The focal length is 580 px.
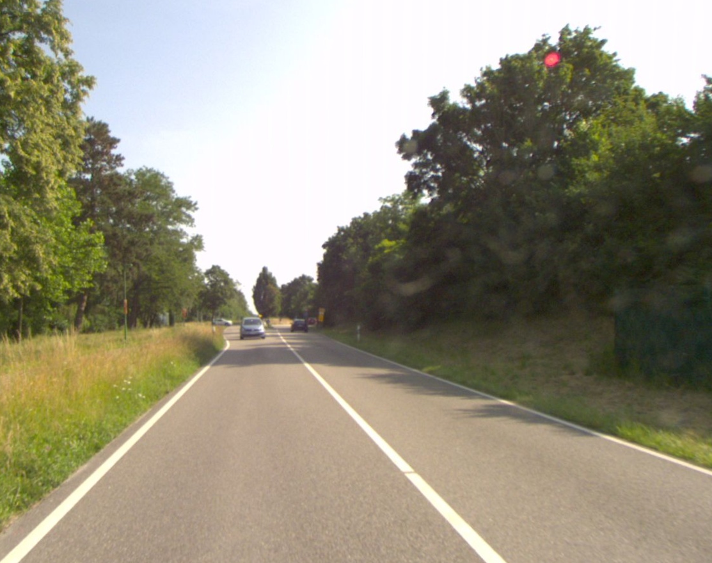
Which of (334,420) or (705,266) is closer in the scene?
(334,420)

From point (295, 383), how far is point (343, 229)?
57.2 meters

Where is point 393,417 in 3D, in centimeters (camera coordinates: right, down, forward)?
(49, 217, 931)

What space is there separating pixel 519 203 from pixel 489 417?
16.7m

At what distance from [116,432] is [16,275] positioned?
1341cm

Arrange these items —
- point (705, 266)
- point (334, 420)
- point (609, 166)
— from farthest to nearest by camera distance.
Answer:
point (609, 166)
point (705, 266)
point (334, 420)

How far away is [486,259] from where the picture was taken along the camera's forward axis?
81.6 ft

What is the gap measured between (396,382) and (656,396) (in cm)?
540

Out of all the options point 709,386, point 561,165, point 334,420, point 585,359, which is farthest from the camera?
point 561,165

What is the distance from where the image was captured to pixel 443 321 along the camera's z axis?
3492cm

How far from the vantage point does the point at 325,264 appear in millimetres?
69169

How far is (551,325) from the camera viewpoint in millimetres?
21380

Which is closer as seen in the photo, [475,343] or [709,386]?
[709,386]

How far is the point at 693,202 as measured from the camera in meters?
17.5

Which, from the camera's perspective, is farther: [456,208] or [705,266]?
[456,208]

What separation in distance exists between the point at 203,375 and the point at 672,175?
43.9 feet

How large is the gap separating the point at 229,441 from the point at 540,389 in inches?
307

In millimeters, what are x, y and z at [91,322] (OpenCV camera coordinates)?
(-23822, 3631, 48568)

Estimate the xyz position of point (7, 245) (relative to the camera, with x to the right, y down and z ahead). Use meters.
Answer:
(-11.80, -1.23, 17.97)

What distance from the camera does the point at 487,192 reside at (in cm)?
2975

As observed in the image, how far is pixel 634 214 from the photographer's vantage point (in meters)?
19.5

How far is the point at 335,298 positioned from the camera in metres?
73.1

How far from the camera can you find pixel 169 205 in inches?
2463
